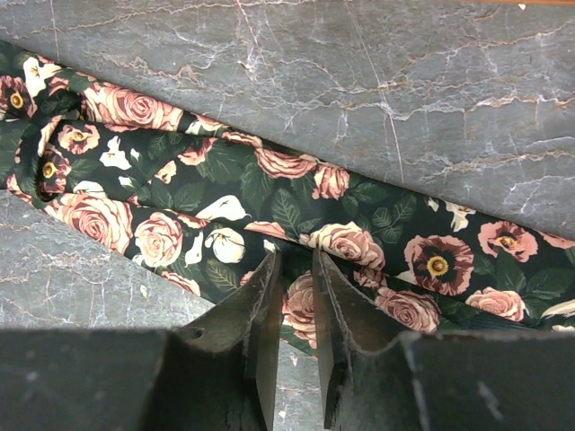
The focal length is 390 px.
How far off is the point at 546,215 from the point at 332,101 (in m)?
0.088

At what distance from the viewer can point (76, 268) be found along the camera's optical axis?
0.600 feet

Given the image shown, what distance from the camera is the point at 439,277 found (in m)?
0.136

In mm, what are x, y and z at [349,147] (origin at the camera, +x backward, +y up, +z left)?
(-150, 26, -24)

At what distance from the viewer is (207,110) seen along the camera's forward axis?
0.538 feet

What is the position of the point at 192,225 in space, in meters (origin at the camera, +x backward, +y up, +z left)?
(-0.157, -0.004, 0.038)

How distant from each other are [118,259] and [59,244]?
0.032 metres

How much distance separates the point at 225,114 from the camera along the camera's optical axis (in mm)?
162

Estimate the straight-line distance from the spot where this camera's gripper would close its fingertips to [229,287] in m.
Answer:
0.029

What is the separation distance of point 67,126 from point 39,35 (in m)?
0.051

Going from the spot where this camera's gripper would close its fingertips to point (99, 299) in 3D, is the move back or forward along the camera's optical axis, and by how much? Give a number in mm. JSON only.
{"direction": "forward", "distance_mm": 31}

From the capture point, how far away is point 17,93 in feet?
0.590

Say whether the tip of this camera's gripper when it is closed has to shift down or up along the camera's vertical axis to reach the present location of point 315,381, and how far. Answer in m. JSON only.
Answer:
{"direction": "down", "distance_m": 0.050}

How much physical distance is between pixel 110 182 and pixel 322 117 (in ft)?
0.298

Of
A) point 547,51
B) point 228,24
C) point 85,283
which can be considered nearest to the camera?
point 547,51

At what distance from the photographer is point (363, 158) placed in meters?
0.149

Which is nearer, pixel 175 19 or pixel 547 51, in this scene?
pixel 547 51

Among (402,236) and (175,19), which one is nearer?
(402,236)

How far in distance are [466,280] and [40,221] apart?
0.188 metres

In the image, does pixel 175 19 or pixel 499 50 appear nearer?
pixel 499 50

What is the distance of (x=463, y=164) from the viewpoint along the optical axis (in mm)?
140

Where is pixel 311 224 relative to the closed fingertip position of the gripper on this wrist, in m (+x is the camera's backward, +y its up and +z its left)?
(0.004, 0.014, -0.005)

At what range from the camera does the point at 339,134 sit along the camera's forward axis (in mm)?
151

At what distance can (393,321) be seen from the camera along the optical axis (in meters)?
0.083

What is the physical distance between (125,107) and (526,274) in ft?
0.549

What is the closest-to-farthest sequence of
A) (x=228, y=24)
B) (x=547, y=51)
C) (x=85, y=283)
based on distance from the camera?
1. (x=547, y=51)
2. (x=228, y=24)
3. (x=85, y=283)

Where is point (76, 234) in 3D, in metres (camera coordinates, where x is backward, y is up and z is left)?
(-0.182, -0.009, 0.097)
